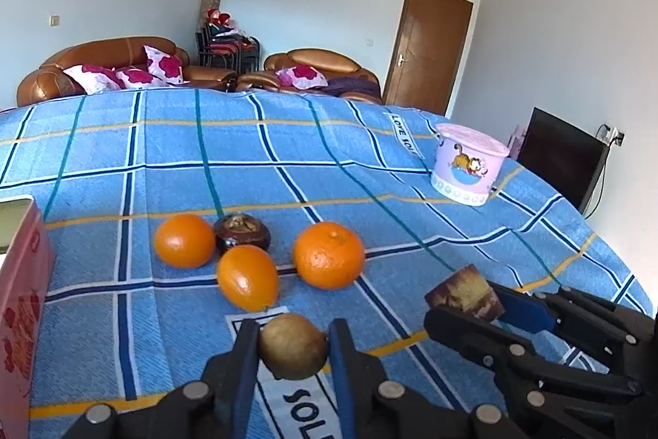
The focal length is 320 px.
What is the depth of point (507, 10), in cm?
223.4
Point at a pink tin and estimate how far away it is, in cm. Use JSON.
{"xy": [468, 160], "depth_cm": 34.3}
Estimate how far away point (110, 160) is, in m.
0.286
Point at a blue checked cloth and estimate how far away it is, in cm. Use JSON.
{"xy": [130, 328], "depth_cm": 15.5}
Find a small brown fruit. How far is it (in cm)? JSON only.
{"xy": [292, 347], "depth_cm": 10.6}
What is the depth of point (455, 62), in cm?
333.3
